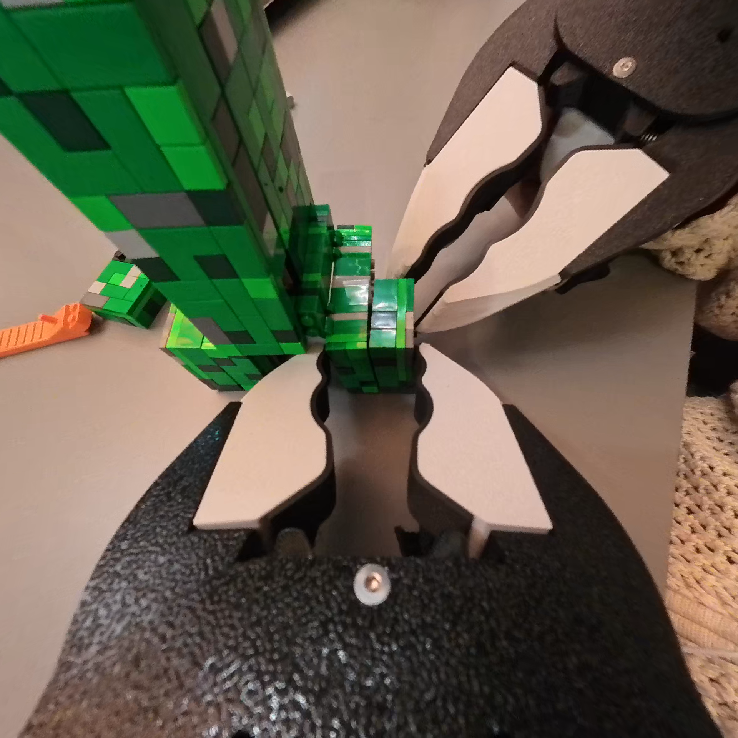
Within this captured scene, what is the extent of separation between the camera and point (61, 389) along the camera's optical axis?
6.67 inches

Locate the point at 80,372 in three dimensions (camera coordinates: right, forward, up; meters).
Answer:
(-0.161, 0.173, -0.002)

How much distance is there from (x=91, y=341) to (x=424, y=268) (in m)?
0.20

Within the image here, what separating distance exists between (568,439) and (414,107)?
0.28 meters

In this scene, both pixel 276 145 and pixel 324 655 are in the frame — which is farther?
pixel 276 145

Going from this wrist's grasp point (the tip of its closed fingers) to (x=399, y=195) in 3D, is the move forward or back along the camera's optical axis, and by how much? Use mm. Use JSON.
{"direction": "forward", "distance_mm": 75}

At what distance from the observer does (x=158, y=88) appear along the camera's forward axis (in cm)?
4.3

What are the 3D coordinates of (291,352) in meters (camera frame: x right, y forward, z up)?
(-0.028, 0.113, 0.006)

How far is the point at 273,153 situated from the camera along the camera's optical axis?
80 millimetres

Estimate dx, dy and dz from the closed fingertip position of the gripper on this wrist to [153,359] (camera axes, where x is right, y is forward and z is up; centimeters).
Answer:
(-12.2, 3.1, -0.4)

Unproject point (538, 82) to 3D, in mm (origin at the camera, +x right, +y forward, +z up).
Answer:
(60, 110, 102)

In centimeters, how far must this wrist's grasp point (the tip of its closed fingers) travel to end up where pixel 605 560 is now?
10.7

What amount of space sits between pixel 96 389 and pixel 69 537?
7.2 centimetres

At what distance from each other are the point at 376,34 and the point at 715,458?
0.46 meters

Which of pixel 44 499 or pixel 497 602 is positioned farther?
pixel 44 499

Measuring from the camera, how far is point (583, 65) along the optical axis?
10.2 cm

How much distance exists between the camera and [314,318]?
10.4 centimetres

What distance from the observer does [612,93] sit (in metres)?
0.10

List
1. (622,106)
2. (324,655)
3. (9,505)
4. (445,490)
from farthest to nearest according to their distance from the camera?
(9,505) → (622,106) → (445,490) → (324,655)

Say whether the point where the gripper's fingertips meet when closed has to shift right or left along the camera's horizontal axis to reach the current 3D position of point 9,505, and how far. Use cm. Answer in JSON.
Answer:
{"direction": "left", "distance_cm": 16.9}

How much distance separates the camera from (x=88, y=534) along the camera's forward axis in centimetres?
13.9

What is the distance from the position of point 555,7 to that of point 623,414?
0.533 ft

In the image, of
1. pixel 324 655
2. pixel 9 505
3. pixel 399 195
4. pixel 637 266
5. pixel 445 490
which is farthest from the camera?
pixel 399 195

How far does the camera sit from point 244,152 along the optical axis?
63 millimetres

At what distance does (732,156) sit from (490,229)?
0.12 meters

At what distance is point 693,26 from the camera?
0.293 feet
